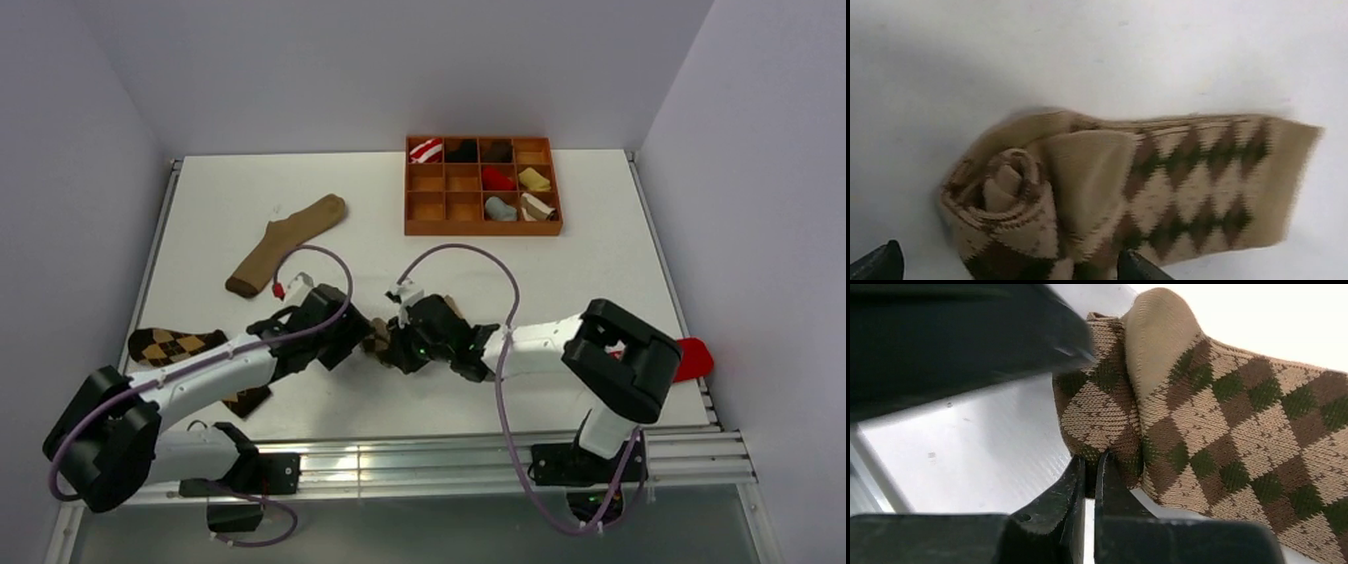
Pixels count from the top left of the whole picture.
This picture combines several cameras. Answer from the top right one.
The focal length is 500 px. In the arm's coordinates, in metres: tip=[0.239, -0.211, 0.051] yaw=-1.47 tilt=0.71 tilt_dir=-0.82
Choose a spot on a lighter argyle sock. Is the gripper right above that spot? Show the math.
Lighter argyle sock: pixel (1043, 209)
Spot straight below the gripper: (972, 224)
Offset right in the image ≈ 0.022 m
Offset up in the image ≈ 0.003 m
Image right, in the arm's axes = (cos(yaw), sin(yaw)) = (cos(-1.47), sin(-1.47)) = (0.101, -0.995)
Image up, in the arm's axes = (-sin(yaw), cos(yaw)) = (0.995, 0.101)
Move = offset right × image right + offset up × image up = 0.022 × (0.101, -0.995) + 0.003 × (0.995, 0.101) = (0.005, -0.022) m
New position = tip + move = (0.239, -0.211) + (0.005, -0.022) = (0.244, -0.233) m
Length of the move = √(0.005² + (-0.022)²) = 0.023 m
Lined up (within 0.02 m)? 0.023 ≥ 0.02, so no
